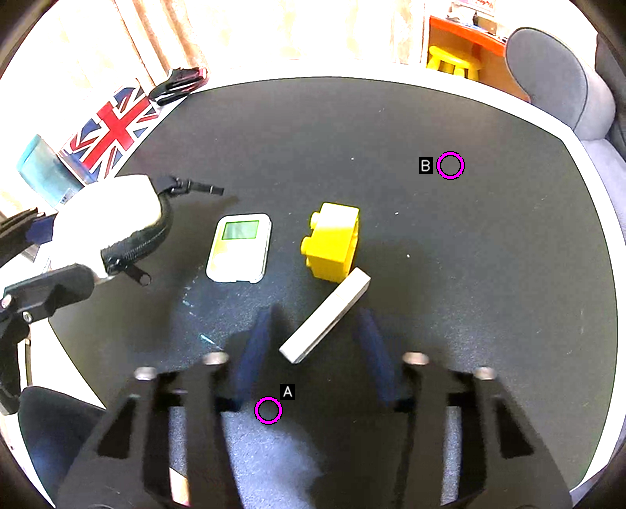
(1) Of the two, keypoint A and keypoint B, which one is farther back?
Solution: Keypoint B
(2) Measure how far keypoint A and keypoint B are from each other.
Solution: 0.221 m
